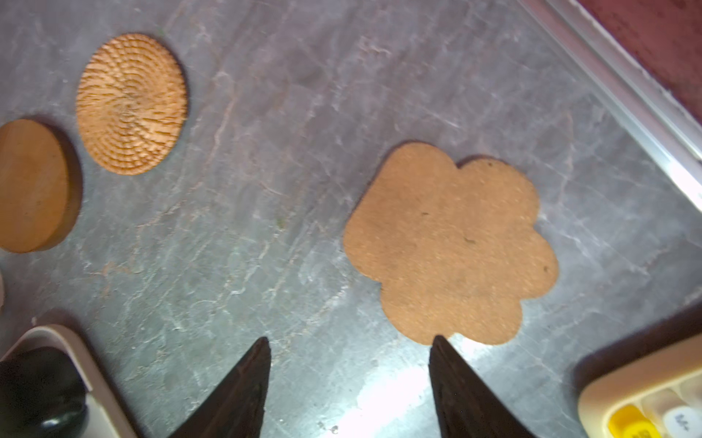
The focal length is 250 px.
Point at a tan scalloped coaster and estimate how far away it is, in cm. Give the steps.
Pixel: (451, 246)
Edge pixels: (401, 333), (506, 163)
Size in the image = √((506 − 401)² + (333 − 163)²) = 200 px
Real size ≈ 12.0 cm
Depth = focal length × real size ÷ size in the image = 250 × 12.0 ÷ 200 = 15.0 cm
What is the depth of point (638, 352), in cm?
14.2
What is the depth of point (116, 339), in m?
0.209
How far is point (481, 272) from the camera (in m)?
0.154
